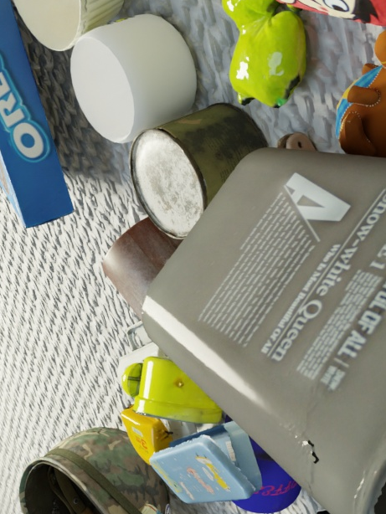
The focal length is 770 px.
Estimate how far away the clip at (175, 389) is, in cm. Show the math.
Edges: (127, 328), (215, 425)
True span: about 14.3 cm
Span in the image = sqrt((215 - 127)^2 + (425 - 328)^2) = 131 px
Distance from the camera = focal length * true span / span in the image = 770 * 14.3 / 131 = 84.1 cm
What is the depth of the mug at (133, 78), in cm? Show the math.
Edges: (78, 102), (189, 47)
True span: about 10.3 cm
Span in the image = sqrt((189 - 78)^2 + (102 - 47)^2) = 124 px
Distance from the camera = focal length * true span / span in the image = 770 * 10.3 / 124 = 64.0 cm
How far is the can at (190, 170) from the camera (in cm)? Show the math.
Edges: (244, 110), (148, 217)
True span: about 11.4 cm
Span in the image = sqrt((244 - 148)^2 + (217 - 110)^2) = 144 px
Distance from the camera = focal length * true span / span in the image = 770 * 11.4 / 144 = 61.0 cm
